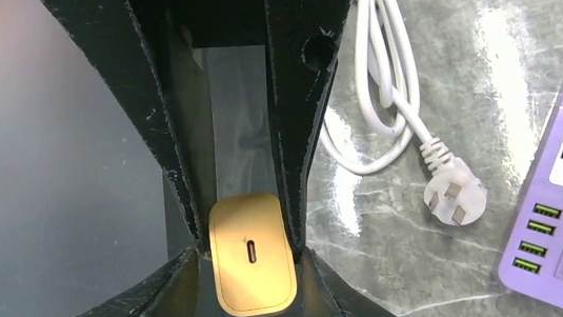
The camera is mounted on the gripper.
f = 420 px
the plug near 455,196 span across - 32 millimetres
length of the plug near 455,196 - 48 millimetres
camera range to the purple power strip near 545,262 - 217 millimetres
